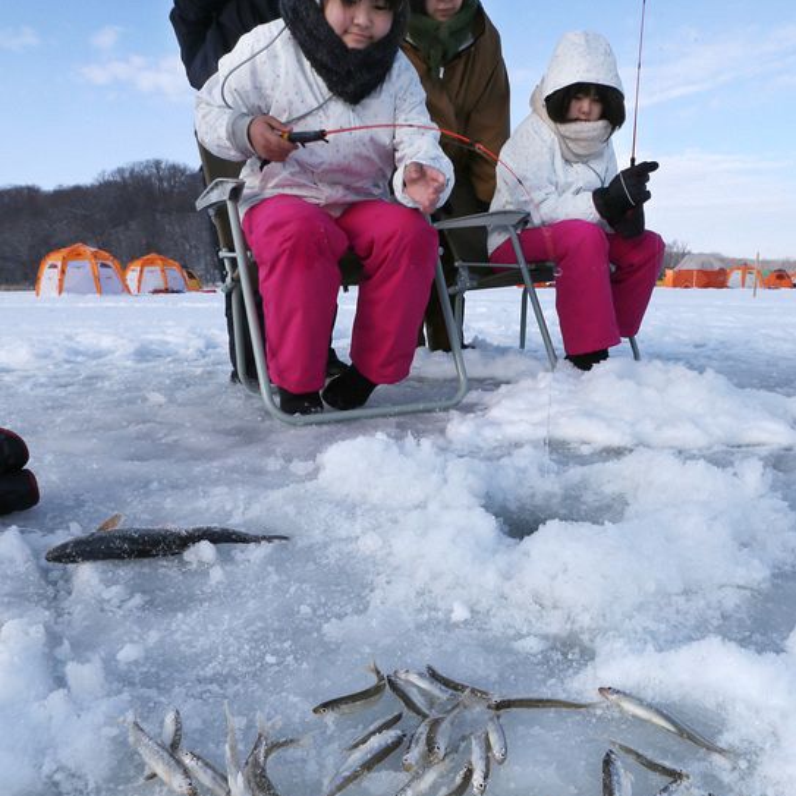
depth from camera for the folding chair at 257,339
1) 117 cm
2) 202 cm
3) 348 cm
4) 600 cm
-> 2
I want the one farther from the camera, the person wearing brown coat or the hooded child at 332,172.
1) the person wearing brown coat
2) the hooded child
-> 1
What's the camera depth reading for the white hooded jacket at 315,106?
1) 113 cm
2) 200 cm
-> 2
